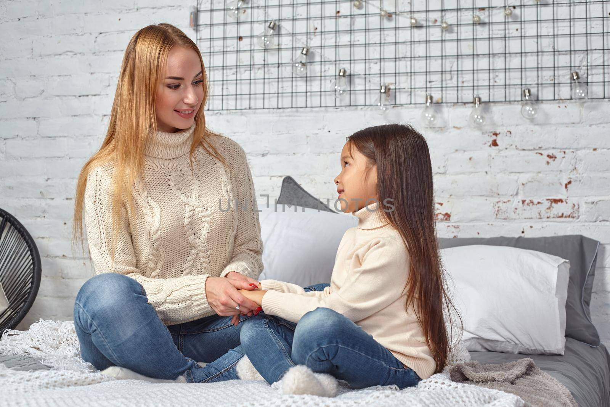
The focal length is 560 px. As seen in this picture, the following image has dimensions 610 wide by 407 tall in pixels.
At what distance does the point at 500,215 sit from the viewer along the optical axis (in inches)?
80.7

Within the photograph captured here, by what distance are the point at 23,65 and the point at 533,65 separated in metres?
2.06

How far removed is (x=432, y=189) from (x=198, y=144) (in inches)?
25.2

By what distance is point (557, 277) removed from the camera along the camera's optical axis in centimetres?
164

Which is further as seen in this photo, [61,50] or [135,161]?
[61,50]

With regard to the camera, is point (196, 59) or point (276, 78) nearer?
point (196, 59)

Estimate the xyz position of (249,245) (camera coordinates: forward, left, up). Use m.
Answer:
(1.53, 0.15, -0.11)

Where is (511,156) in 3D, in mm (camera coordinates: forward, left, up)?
(2035, -744, 171)

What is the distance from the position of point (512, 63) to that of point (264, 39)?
3.04ft

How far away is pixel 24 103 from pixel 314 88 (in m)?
1.25

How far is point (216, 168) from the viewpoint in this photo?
149cm

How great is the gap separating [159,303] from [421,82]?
131 cm

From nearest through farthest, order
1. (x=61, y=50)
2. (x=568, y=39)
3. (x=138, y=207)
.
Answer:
(x=138, y=207)
(x=568, y=39)
(x=61, y=50)

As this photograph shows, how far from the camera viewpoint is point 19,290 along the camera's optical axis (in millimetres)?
2141

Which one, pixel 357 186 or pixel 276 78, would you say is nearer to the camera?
pixel 357 186

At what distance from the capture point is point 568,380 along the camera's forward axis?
1284mm

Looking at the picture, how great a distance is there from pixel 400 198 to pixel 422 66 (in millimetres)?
1051

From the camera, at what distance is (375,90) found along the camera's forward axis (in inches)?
84.0

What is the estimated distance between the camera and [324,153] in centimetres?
218

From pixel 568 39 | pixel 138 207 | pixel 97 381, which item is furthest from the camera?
pixel 568 39

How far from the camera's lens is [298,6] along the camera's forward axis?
219 cm

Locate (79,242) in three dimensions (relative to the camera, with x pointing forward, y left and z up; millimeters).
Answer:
(2295, 919, -160)

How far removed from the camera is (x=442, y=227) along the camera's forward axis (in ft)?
6.83
